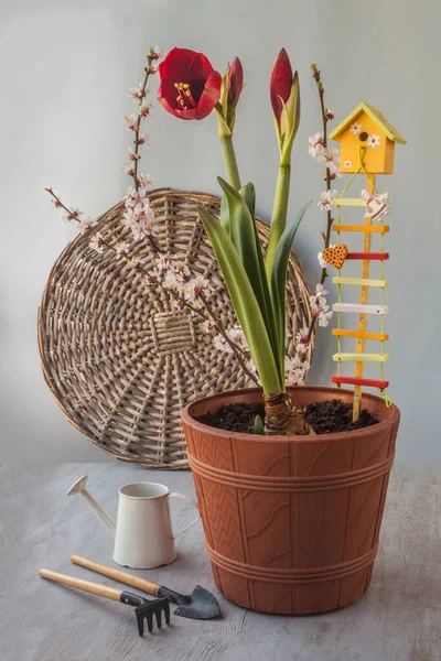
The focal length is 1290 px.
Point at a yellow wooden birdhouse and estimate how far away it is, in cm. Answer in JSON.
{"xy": [366, 141], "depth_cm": 143.6}
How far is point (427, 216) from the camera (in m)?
1.87
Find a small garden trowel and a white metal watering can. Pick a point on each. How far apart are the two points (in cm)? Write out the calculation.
Small garden trowel: pixel (184, 602), depth: about 142.3 cm
White metal watering can: pixel (139, 523), depth: about 152.2 cm
Difference in the image plane: about 9.1 cm
Depth difference = 152.2 - 142.3 = 9.9 cm
Total distance = sqrt(difference in the image plane^2 + depth difference^2) = sqrt(9.1^2 + 9.9^2) = 13.4 cm
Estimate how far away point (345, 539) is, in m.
1.38
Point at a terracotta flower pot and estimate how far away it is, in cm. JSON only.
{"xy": [292, 506], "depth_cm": 135.4}
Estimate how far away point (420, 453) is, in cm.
193.8
